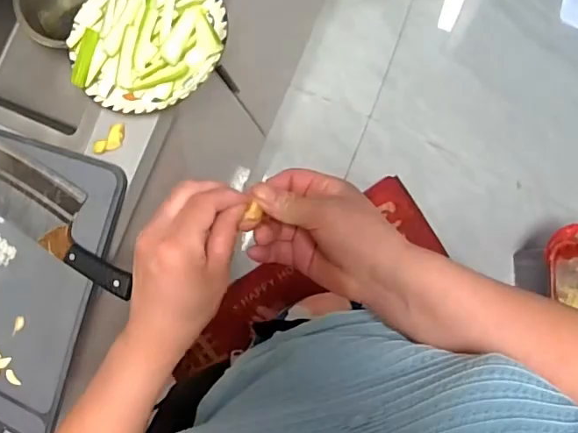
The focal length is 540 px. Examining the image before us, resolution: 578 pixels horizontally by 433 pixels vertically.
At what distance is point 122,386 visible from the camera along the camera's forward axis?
342mm

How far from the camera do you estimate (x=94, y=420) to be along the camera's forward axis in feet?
1.102

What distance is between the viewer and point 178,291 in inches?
13.53

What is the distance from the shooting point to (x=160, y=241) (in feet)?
1.119

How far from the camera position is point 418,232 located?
1373mm

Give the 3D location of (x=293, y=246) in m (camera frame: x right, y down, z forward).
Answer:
(0.004, 0.023, 0.420)

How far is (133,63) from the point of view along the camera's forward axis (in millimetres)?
579

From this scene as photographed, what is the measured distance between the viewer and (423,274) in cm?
36.0

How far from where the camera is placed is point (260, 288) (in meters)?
1.394

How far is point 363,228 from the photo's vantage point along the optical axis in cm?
36.2
